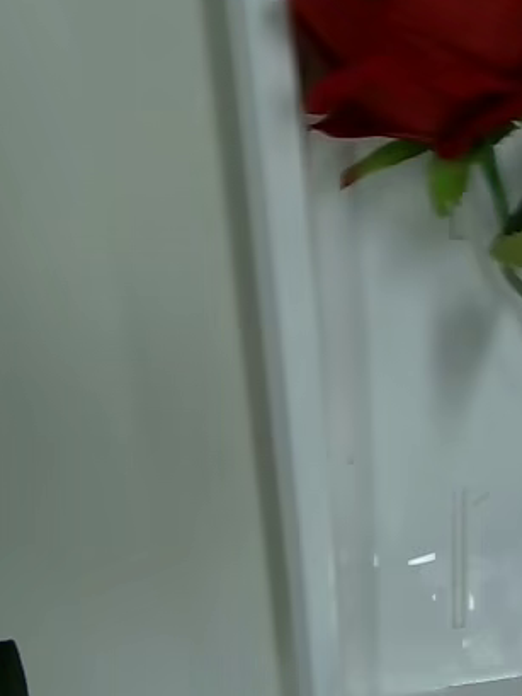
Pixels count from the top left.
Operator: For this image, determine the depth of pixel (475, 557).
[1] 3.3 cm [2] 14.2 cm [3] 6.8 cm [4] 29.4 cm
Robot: 4
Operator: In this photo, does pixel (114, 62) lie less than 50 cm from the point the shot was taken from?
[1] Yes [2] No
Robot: 1
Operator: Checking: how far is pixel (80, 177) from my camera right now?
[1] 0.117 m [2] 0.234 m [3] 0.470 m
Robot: 2
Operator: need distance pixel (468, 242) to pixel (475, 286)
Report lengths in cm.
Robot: 1.7 cm.
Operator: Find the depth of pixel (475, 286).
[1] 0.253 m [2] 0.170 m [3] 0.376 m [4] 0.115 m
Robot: 1
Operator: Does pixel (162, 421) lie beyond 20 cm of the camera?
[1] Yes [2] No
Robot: 1
